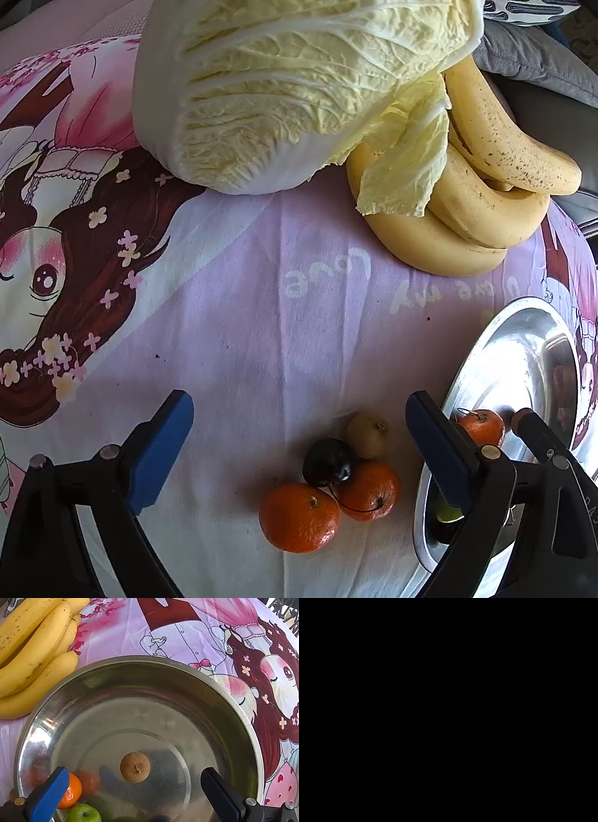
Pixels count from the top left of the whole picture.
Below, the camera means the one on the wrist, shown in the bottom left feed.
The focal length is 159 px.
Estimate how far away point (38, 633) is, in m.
0.134
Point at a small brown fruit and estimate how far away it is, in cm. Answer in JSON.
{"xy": [135, 767], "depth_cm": 12.0}
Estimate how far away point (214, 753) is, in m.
0.132
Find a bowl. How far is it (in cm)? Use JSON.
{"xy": [104, 673], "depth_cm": 14.2}
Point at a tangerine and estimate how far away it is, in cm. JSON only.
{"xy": [71, 793], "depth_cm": 11.8}
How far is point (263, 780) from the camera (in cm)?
9.1
